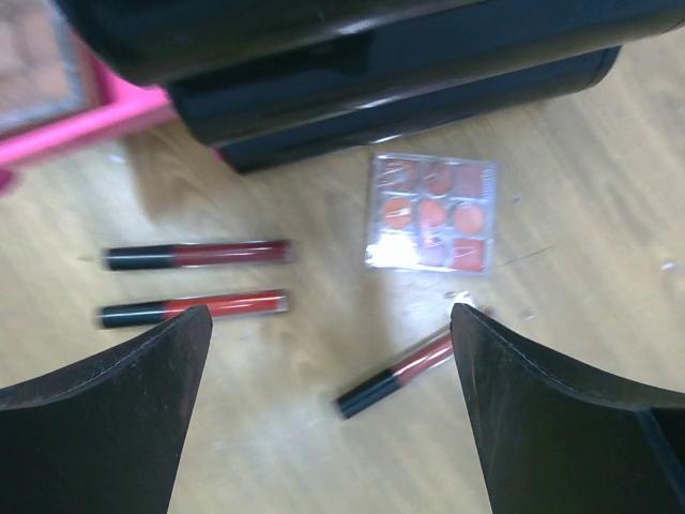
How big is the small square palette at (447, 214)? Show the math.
Real size ~ 7.2 cm
Opposite edges: (370, 209), (493, 218)
Size in the image = sqrt((493 - 370)**2 + (218 - 209)**2) = 123 px
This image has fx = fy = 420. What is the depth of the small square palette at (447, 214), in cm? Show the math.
Distance from the camera = focal length * real size / size in the image = 420 * 7.2 / 123 = 24.6 cm
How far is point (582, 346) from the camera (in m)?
0.249
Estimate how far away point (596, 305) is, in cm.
24.9
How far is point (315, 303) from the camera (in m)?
0.244
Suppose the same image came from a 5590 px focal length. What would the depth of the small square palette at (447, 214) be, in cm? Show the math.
Distance from the camera = focal length * real size / size in the image = 5590 * 7.2 / 123 = 327.2 cm
